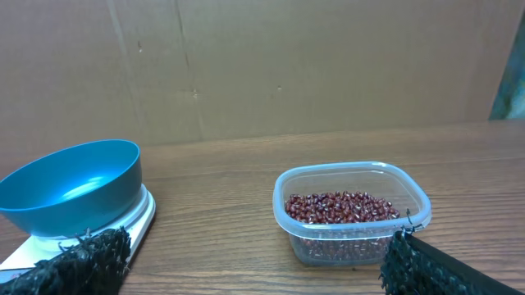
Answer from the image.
Suppose the bowl at (343, 244) and a cup placed at the exact middle of the image trade positions. Which way does the cup travel, right or left? right
Suppose the bowl at (343, 244) gets flicked horizontally so it leaves the picture as soon as possible. Does it go right or left? right
